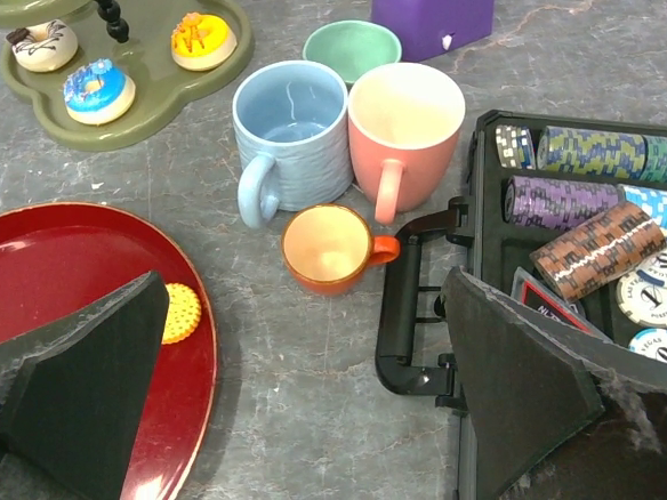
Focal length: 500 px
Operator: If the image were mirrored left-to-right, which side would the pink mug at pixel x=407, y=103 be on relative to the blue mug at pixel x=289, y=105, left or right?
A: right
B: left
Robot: B: left
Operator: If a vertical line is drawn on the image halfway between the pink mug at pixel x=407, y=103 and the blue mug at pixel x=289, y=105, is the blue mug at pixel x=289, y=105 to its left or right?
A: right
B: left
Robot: B: left
